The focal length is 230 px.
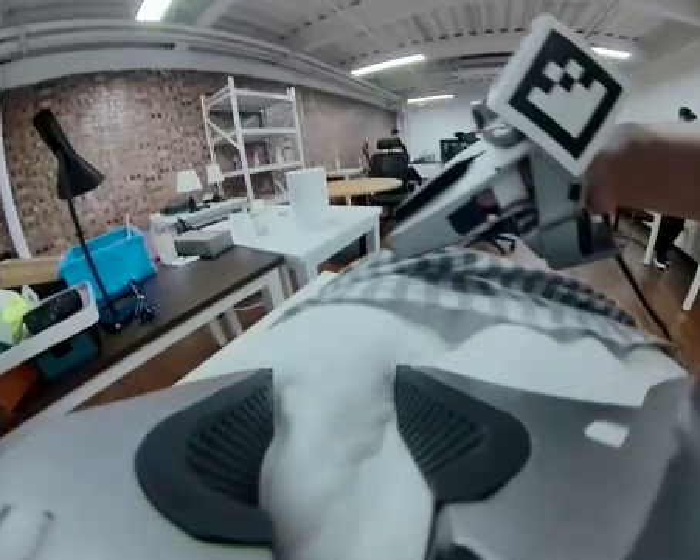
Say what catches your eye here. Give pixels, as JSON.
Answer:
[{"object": "pillow", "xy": [337, 517]}]

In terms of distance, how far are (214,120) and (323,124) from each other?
2.207 meters

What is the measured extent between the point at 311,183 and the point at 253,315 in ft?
4.317

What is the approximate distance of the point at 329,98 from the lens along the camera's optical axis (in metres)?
3.746

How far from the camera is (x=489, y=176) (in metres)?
0.129

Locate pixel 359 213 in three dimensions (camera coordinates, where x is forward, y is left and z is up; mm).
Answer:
(1063, -46, 309)

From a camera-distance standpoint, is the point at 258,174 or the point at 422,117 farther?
the point at 422,117

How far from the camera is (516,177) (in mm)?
123

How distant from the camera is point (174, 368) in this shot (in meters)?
1.228

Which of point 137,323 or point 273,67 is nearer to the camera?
point 137,323

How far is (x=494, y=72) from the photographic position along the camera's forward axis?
3.189 meters

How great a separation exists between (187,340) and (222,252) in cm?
112.5

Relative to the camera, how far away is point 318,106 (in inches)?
140.27

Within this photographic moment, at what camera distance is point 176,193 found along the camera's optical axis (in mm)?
2046

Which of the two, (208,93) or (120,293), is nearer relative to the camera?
(120,293)

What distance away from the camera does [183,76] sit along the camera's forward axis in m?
1.671

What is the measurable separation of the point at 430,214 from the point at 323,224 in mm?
779

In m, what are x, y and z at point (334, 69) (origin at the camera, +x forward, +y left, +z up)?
(2.899, 0.181, 3.357)
